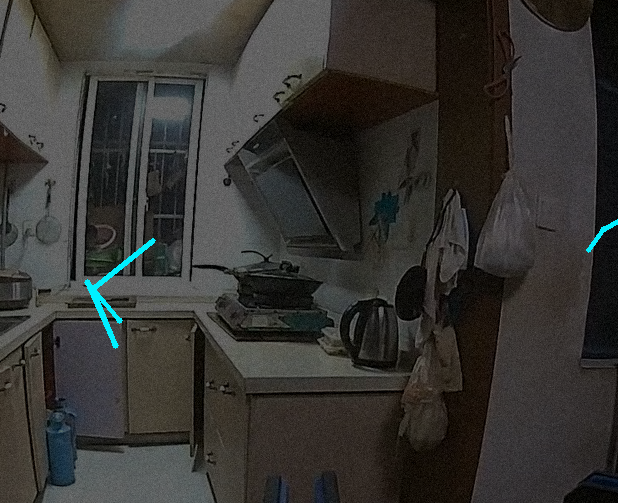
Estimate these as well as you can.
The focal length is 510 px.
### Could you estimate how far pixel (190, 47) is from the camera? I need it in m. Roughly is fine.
2.8 m

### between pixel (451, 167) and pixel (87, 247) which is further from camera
pixel (87, 247)

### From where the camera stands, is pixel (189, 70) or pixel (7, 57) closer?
pixel (7, 57)

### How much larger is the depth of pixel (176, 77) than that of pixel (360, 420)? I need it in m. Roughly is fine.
1.7 m

